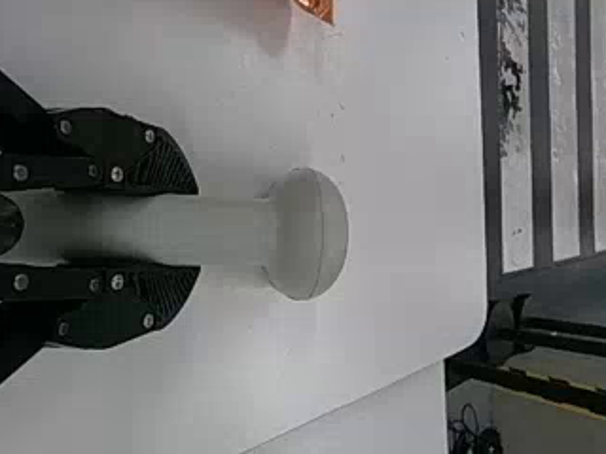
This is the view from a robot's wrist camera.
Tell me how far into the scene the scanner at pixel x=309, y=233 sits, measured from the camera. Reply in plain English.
The camera's distance to the scanner at pixel x=309, y=233 comes out to 20.5 centimeters.
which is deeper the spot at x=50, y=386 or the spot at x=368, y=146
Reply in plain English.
Of the spot at x=50, y=386 and the spot at x=368, y=146, the one sitting further away is the spot at x=368, y=146.
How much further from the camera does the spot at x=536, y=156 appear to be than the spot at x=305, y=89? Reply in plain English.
The depth gap between the spot at x=305, y=89 and the farther spot at x=536, y=156 is 212.9 centimeters.
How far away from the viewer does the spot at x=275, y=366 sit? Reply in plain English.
From where the picture was taken, the spot at x=275, y=366 is about 25.8 centimeters away.
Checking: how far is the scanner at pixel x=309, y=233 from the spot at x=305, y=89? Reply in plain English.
From the scanner at pixel x=309, y=233 to the spot at x=305, y=89 it is 11.9 centimeters.
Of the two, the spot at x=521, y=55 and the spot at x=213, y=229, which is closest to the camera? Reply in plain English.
The nearer to the camera, of the spot at x=521, y=55 and the spot at x=213, y=229, is the spot at x=213, y=229.
